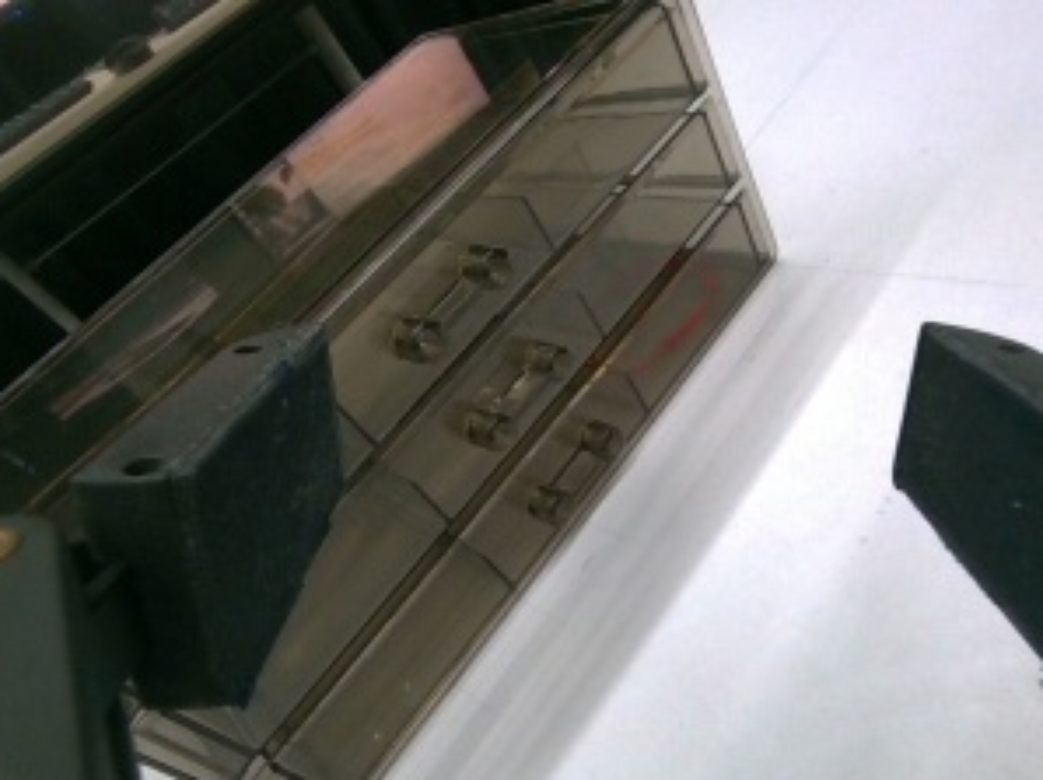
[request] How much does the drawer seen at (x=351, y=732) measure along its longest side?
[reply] The longest side of the drawer seen at (x=351, y=732) is approximately 6.9 cm.
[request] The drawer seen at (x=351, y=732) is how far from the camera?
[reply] The drawer seen at (x=351, y=732) has a depth from the camera of 19.6 cm.
